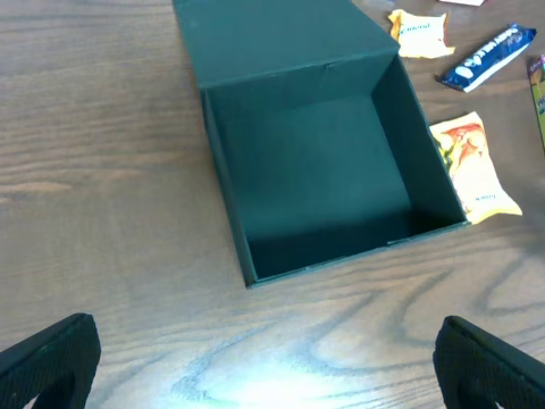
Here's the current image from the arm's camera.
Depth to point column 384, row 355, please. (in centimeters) The depth is 36.4 centimeters.
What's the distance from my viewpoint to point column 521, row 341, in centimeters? The camera is 38.2 centimeters from point column 521, row 341.
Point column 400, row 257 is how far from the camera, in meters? The camera is 0.391 meters from point column 400, row 257.
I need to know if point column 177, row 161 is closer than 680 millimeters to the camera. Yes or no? Yes.
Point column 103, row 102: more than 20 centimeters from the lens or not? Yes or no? Yes.
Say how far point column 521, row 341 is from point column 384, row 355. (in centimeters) They're about 14.9 centimeters apart.
